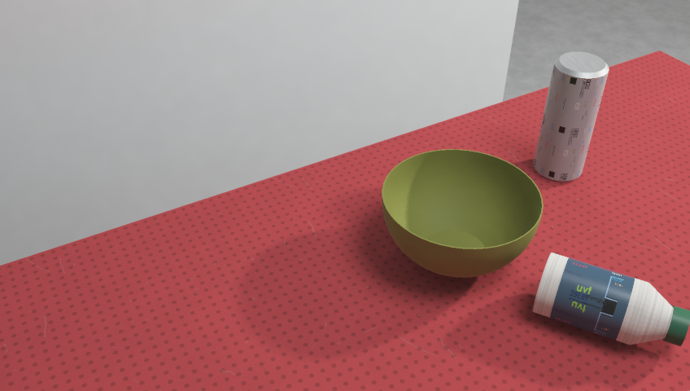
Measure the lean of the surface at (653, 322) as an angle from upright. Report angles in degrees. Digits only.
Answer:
30
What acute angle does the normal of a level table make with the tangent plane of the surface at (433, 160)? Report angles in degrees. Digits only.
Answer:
5
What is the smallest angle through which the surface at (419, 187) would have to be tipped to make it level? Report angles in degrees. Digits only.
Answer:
64
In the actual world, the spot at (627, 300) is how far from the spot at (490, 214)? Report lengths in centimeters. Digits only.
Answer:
16.8
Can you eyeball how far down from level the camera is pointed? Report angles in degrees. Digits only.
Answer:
39
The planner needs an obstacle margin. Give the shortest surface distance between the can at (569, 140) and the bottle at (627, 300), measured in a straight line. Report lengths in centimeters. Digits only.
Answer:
15.8
